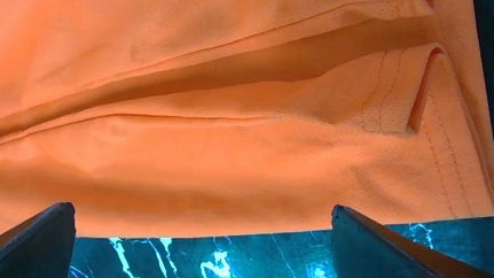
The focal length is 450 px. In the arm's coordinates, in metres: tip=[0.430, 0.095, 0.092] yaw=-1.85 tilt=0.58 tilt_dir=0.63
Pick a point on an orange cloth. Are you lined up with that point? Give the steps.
Orange cloth: pixel (173, 54)
Where the gripper would land: (276, 125)
Gap right in the picture ~ -0.050 m
Gap up in the picture ~ 0.029 m
Picture right, in the arm's axes = (cos(yaw), sin(yaw)) = (cos(-1.85), sin(-1.85)) = (-0.276, -0.961)
Picture up, in the arm's axes = (-sin(yaw), cos(yaw)) = (0.961, -0.276)
Move = gap right * picture right + gap up * picture up = -0.050 * (-0.276, -0.961) + 0.029 * (0.961, -0.276) = (0.042, 0.040) m
New position = tip + move = (0.430, 0.095) + (0.042, 0.040) = (0.472, 0.135) m
Length of the move = sqrt(0.042**2 + 0.040**2) = 0.058 m
Lined up (within 0.02 m)? 0.058 >= 0.02, so no
